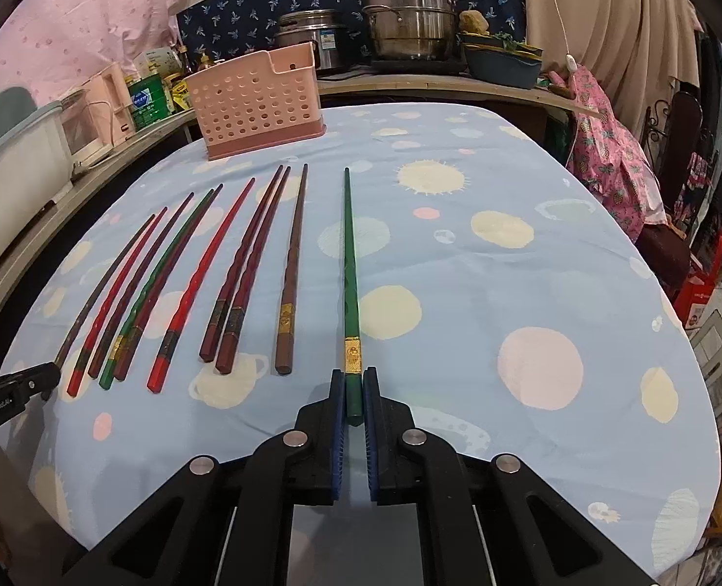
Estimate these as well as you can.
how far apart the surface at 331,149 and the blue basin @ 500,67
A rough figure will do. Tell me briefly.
The distance is about 644 millimeters.
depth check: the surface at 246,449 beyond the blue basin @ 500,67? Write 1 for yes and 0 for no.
0
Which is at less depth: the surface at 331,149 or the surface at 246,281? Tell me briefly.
That would be the surface at 246,281.
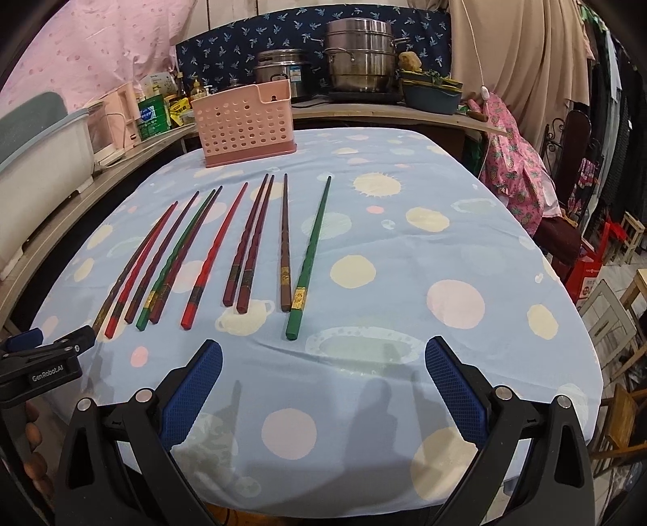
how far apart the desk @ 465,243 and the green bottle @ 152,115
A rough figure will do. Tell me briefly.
The distance is about 1018 millimeters.
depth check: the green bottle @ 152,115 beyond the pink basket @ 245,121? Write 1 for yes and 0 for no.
1
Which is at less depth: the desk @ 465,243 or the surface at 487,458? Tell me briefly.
That would be the surface at 487,458.
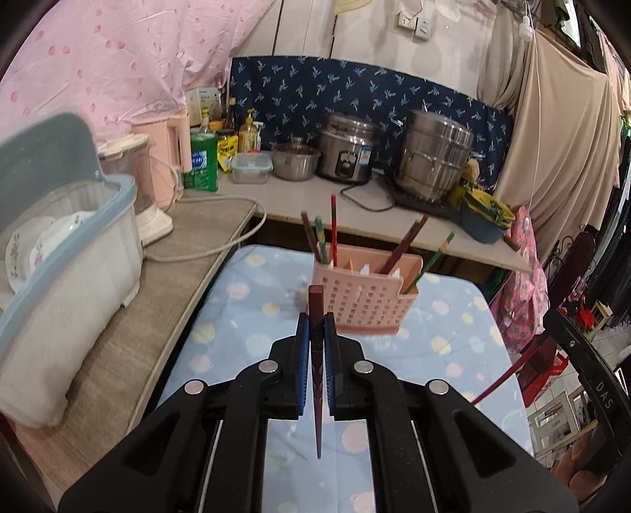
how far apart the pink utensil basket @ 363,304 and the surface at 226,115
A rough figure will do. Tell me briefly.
The distance is about 1014 millimeters.
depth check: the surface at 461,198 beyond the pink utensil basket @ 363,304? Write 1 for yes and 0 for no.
1
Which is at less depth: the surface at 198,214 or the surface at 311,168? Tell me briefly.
That would be the surface at 198,214.
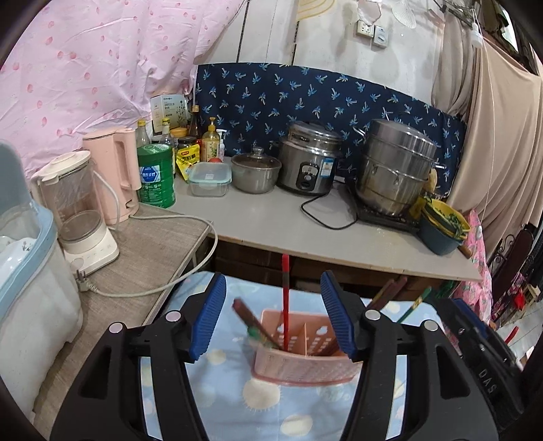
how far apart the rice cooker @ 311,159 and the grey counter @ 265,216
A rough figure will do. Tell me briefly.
The distance is about 272 millimeters.
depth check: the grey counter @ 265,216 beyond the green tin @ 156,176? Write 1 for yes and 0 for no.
1
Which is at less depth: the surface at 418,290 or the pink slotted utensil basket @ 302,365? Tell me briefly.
That would be the pink slotted utensil basket @ 302,365.
